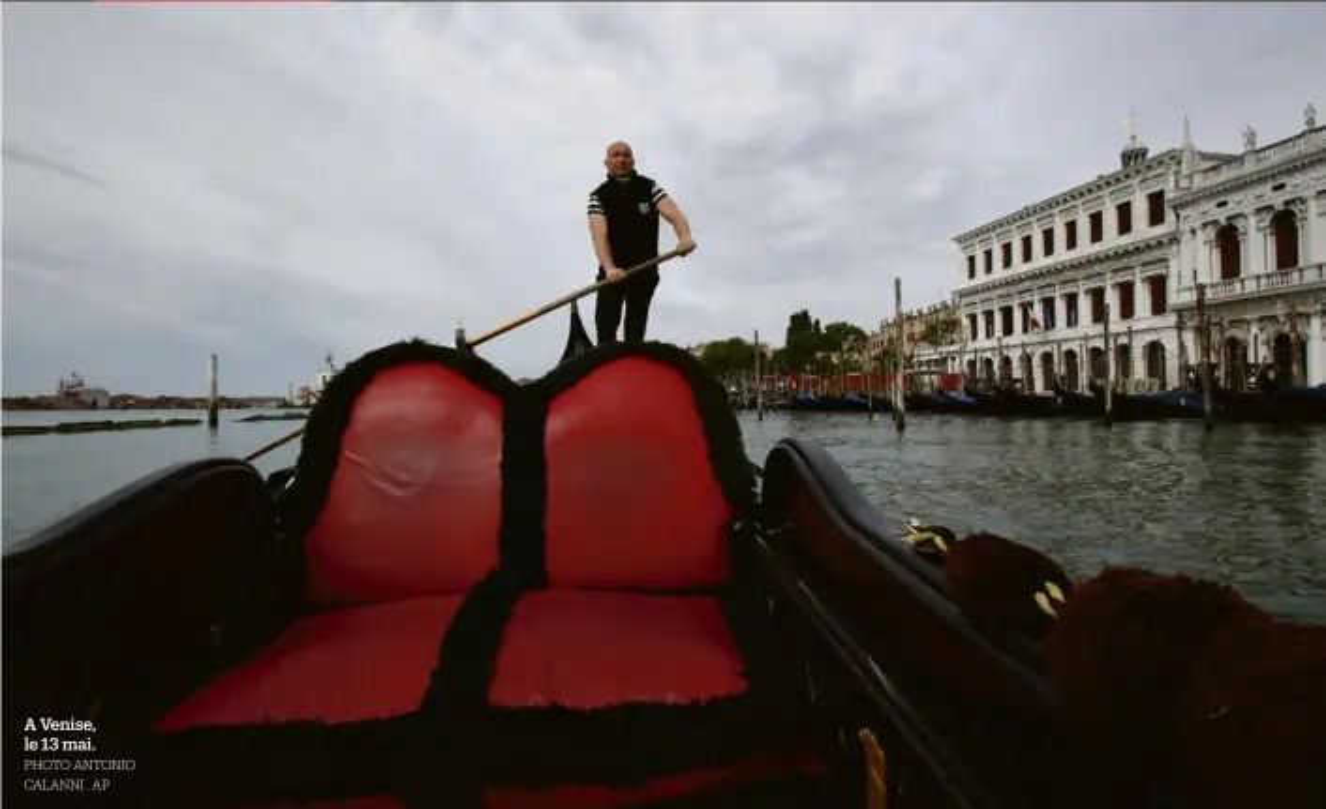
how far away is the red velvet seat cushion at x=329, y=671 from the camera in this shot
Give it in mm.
roughly 1388 millimetres
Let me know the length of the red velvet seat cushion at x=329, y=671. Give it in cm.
roughly 48.0 centimetres
